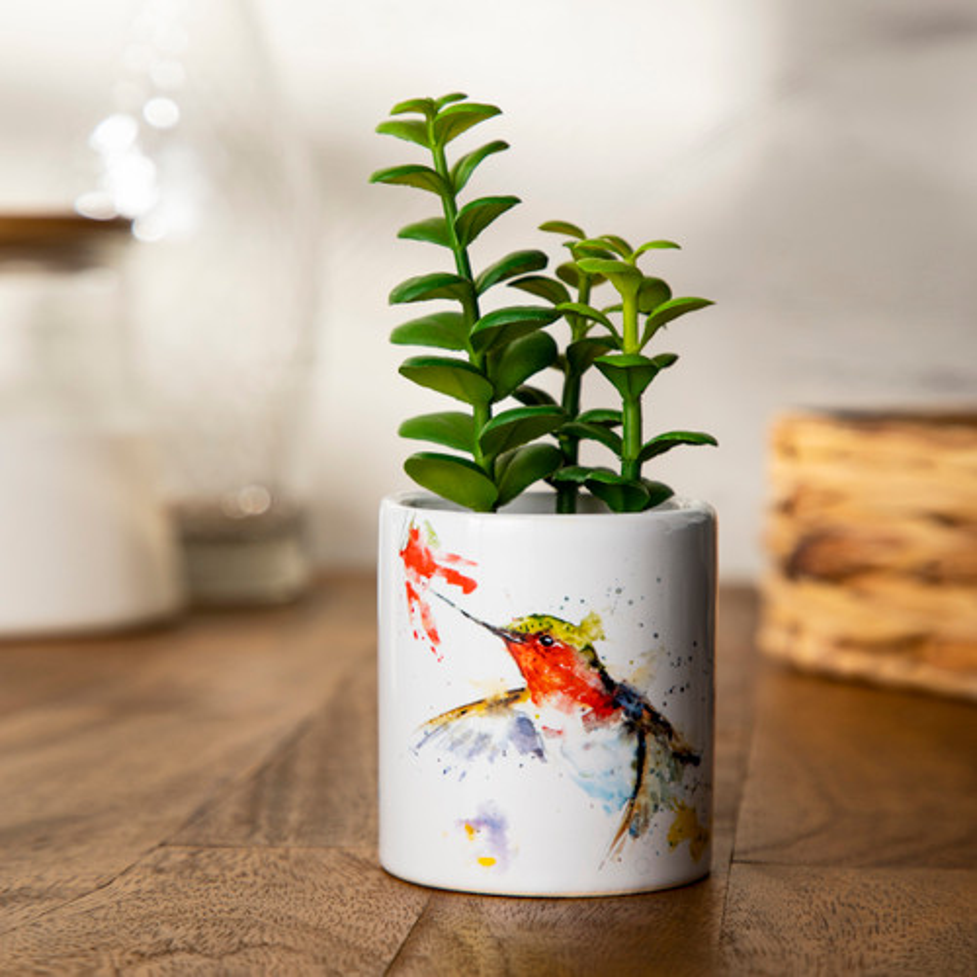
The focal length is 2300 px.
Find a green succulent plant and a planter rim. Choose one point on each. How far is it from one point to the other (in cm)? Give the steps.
Green succulent plant: at (524, 340), depth ≈ 49.2 cm
Planter rim: at (546, 514), depth ≈ 48.1 cm
Gap in the image plane ≈ 3.7 cm
Depth gap = 49.2 - 48.1 = 1.1 cm
Total distance = √(gap in the image plane² + depth gap²) = √(3.7² + 1.1²) = 3.9 cm
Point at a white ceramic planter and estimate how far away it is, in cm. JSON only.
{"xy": [544, 696], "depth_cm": 47.3}
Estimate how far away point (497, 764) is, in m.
0.475
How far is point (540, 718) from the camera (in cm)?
47.3
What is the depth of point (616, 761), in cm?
47.5
